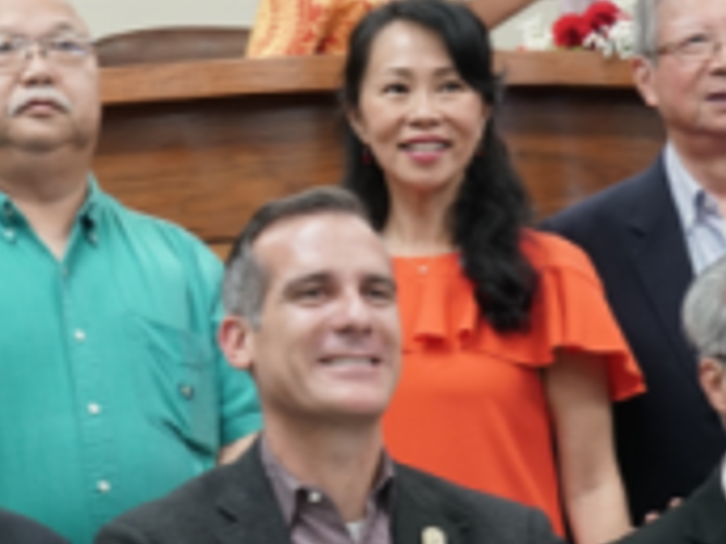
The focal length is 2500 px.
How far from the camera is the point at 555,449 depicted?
341 cm

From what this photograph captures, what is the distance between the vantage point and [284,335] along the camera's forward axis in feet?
9.35

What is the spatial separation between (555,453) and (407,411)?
24cm

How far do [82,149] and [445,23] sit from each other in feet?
1.78

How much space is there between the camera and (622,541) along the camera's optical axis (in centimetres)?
299

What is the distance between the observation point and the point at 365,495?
9.48 feet

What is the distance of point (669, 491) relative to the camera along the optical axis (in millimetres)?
3523

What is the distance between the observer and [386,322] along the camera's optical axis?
114 inches

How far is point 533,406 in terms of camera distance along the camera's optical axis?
3351 mm

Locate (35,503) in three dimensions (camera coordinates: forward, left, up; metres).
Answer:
(3.15, 0.41, -0.29)

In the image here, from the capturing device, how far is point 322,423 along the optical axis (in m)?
2.86

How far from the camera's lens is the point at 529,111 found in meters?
4.70

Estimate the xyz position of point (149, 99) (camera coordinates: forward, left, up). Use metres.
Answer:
(4.51, 0.39, 0.31)

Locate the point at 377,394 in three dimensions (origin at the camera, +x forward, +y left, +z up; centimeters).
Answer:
(284, -2, -14)
